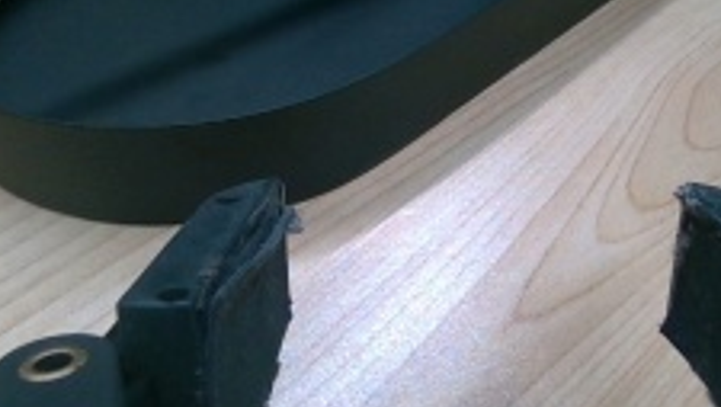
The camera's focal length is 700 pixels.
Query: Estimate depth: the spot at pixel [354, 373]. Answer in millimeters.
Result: About 141 millimeters.
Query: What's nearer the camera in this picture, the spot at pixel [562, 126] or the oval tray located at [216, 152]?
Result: The oval tray located at [216, 152] is nearer the lens.
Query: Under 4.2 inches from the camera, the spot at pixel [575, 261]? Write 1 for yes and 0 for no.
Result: 0
